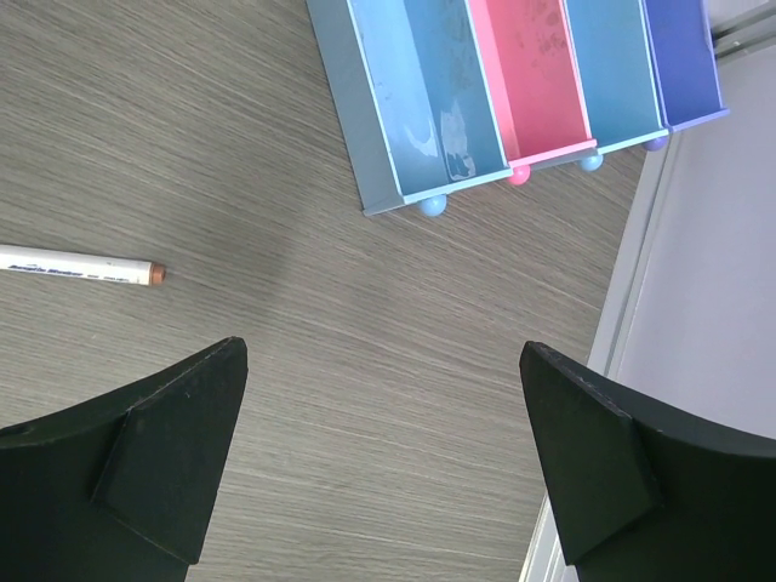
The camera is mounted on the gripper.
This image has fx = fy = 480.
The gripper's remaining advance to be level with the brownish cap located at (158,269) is 10 cm.
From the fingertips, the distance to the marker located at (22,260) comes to 21 cm.
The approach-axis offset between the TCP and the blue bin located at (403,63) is 26 cm.
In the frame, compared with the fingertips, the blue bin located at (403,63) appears higher.
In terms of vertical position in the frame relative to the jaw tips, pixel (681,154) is further up.
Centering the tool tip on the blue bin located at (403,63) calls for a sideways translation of 1 cm right.
